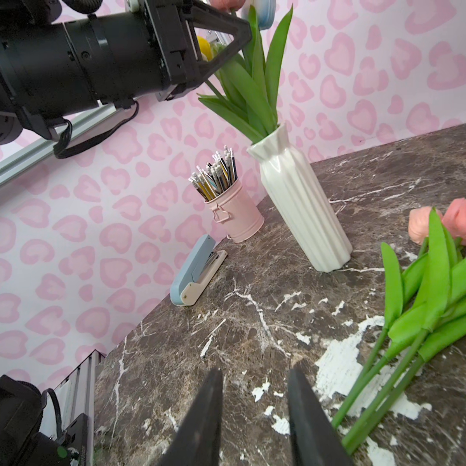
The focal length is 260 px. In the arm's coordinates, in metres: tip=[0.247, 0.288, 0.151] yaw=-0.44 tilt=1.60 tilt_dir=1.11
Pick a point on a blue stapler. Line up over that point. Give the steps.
Blue stapler: at (197, 270)
Where the gripper would land: below the image
Gap right in the image ~ -0.205 m
Gap up in the image ~ 0.386 m
Image right, in the arm's axes = (cos(yaw), sin(yaw)) = (cos(-0.44), sin(-0.44)) = (0.905, -0.426)
Image up, in the arm's axes = (-sin(yaw), cos(yaw)) = (0.426, 0.905)
Move = gap right * image right + gap up * image up = -0.205 * (0.905, -0.426) + 0.386 * (0.426, 0.905) = (-0.021, 0.437) m
New position = tip + move = (0.247, 0.288) + (-0.021, 0.437) = (0.226, 0.725) m
Length of the move = sqrt((-0.021)**2 + 0.437**2) = 0.438 m
Lined up already (within 0.02 m)? 0.438 >= 0.02, so no
